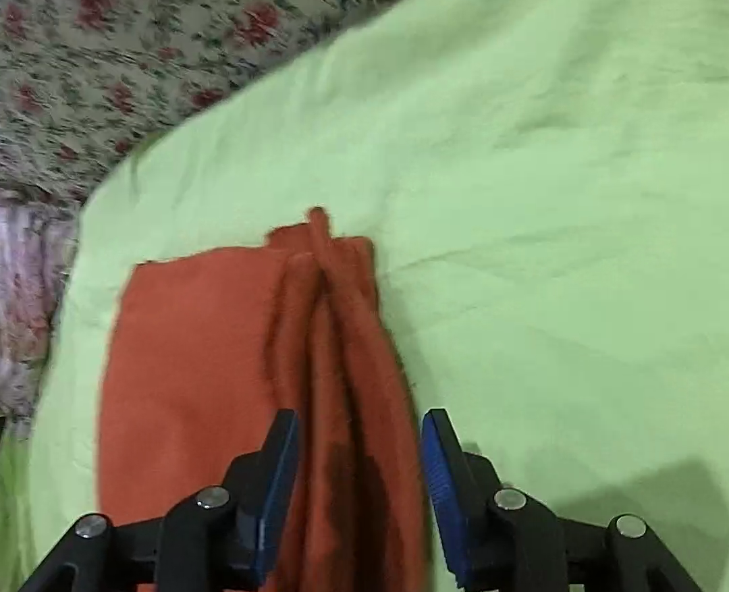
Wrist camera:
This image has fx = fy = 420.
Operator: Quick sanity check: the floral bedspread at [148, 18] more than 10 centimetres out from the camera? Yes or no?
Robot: yes
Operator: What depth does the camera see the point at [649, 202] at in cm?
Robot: approx. 12.3 centimetres
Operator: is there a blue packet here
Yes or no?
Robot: no
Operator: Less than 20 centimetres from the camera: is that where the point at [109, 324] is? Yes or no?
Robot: no
